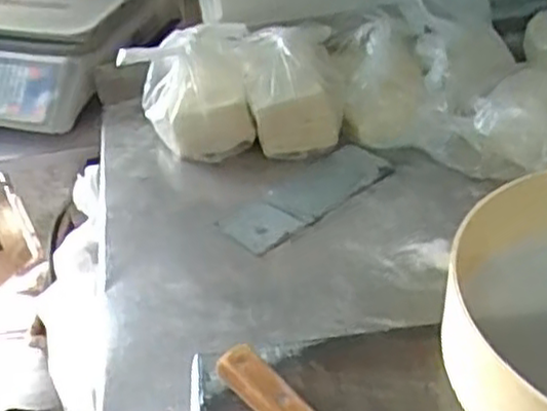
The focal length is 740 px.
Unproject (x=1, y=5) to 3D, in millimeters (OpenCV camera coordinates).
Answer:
(-404, -296, 1106)

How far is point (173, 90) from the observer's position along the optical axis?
0.820 meters

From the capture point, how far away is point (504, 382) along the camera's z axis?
513 mm

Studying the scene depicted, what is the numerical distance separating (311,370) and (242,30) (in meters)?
0.464

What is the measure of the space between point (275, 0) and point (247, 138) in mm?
284

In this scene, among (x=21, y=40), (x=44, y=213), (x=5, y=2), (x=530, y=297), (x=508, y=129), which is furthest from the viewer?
(x=44, y=213)

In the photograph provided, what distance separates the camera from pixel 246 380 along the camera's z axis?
54.5 cm

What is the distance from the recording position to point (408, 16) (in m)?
0.831

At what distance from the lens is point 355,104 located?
2.740 feet

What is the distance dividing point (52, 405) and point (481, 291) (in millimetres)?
1159

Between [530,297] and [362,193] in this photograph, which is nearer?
[530,297]

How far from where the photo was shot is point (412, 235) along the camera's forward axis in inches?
27.80

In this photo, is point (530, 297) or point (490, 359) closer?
point (490, 359)

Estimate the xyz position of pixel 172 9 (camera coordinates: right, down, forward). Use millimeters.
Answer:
(-148, -288, 1094)

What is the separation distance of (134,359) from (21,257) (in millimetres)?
1087

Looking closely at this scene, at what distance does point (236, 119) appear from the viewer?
0.823 meters

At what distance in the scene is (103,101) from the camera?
943mm

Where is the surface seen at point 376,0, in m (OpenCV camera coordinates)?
(0.127, -0.253, 0.916)

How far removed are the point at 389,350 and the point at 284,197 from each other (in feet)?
0.787

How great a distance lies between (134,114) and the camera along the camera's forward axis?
943 millimetres

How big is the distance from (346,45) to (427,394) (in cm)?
46.4

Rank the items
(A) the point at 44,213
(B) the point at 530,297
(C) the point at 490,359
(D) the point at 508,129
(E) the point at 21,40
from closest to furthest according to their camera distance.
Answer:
(C) the point at 490,359, (B) the point at 530,297, (D) the point at 508,129, (E) the point at 21,40, (A) the point at 44,213
